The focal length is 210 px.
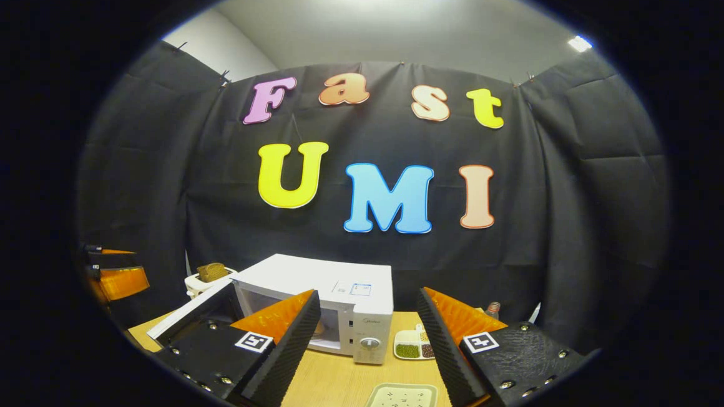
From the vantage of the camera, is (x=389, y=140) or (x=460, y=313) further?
(x=389, y=140)

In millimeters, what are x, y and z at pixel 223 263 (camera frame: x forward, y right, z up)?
(741, -667, -320)

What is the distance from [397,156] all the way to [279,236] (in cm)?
59.9

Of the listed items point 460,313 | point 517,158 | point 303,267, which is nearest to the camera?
point 460,313

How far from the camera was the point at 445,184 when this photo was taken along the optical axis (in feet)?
2.36

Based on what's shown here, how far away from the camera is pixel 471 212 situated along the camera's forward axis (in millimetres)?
705

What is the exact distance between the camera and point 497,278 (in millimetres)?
669

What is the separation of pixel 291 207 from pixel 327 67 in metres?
0.81

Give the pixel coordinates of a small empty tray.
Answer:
[401,401]

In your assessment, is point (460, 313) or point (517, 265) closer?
point (460, 313)

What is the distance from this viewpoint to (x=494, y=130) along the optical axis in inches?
27.66

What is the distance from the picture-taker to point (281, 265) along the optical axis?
1.756 ft

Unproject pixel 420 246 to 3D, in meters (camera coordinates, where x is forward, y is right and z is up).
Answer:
(0.725, 0.224, -0.188)

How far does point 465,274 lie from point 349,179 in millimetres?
646

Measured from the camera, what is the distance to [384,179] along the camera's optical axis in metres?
0.74

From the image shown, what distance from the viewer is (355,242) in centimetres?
74.7

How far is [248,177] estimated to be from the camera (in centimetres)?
75.9

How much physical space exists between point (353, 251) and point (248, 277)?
1.388ft
